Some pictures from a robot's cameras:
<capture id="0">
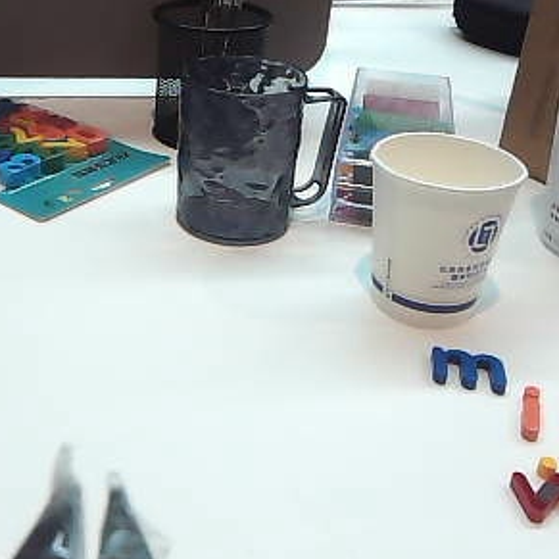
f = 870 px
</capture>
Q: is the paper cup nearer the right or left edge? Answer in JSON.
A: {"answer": "right"}
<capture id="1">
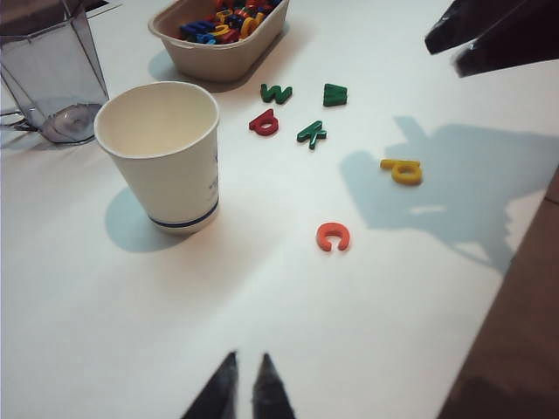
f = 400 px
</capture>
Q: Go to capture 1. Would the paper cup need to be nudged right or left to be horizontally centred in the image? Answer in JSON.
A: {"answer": "right"}
